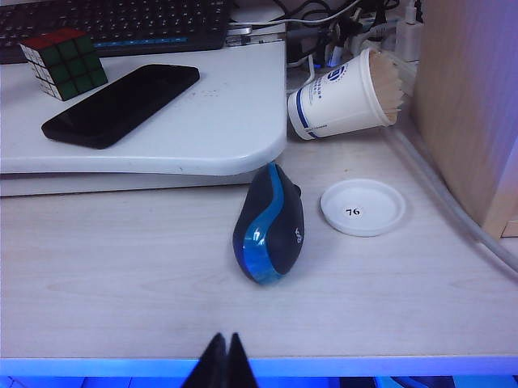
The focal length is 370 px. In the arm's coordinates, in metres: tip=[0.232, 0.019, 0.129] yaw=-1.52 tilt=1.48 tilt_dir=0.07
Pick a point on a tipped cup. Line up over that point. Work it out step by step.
Tipped cup: at (344, 97)
Spot straight below the gripper: below the image
Offset right in the image ≈ 0.071 m
Offset up in the image ≈ 0.272 m
Image right, in the arm's axes = (cos(yaw), sin(yaw)) = (cos(-1.52), sin(-1.52)) = (0.051, -0.999)
Image up, in the arm's axes = (-sin(yaw), cos(yaw)) = (0.999, 0.051)
Move = offset right · image right + offset up · image up = 0.071 · (0.051, -0.999) + 0.272 · (0.999, 0.051) = (0.275, -0.057) m
New position = tip + move = (0.232, 0.019) + (0.275, -0.057) = (0.507, -0.038) m
Distance to move = √(0.275² + (-0.057)²) = 0.281 m
Lined up before the move (within 0.02 m)? 0.281 ≥ 0.02, so no
